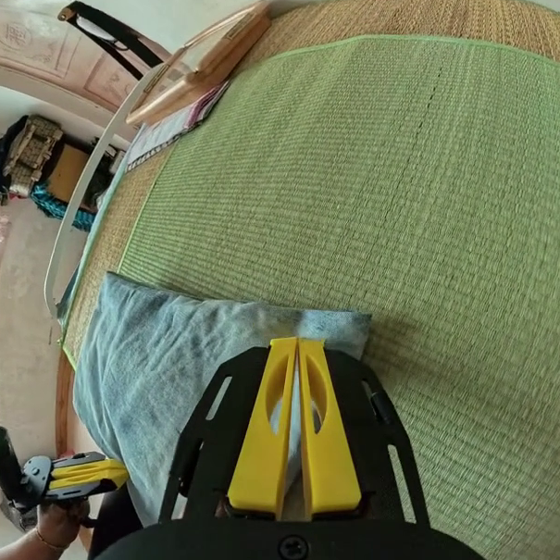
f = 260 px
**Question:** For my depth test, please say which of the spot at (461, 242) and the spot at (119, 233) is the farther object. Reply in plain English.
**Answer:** Probably the spot at (119, 233).

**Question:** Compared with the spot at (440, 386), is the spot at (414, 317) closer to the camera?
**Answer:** No.

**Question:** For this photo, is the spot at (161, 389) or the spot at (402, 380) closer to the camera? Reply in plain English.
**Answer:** That would be the spot at (402, 380).

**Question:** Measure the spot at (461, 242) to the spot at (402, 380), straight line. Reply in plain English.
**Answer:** 11.7 cm or so.

